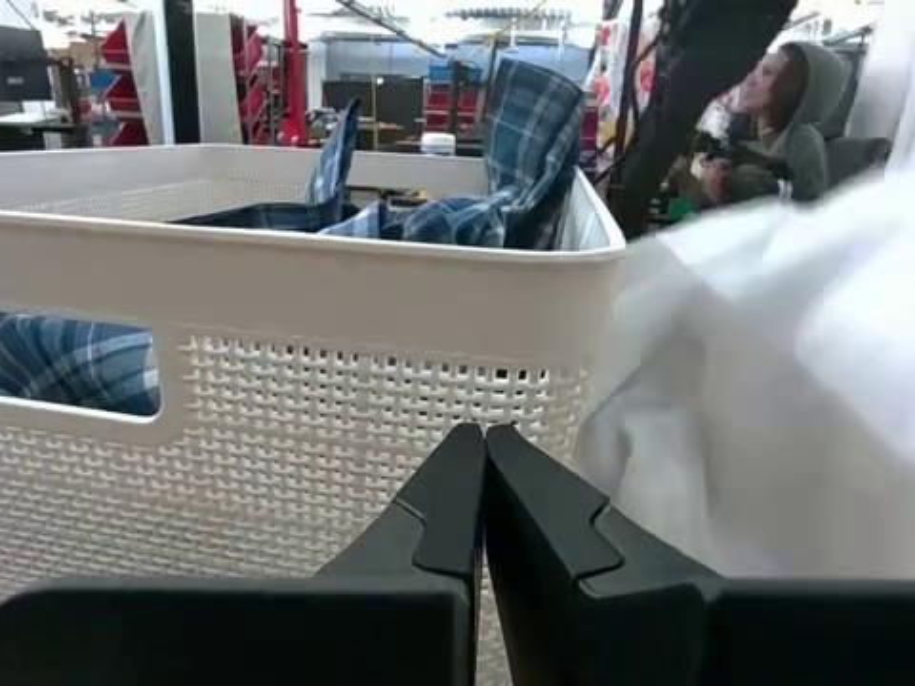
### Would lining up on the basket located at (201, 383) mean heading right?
no

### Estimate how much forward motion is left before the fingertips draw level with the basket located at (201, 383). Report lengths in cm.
3.9 cm from the fingertips.

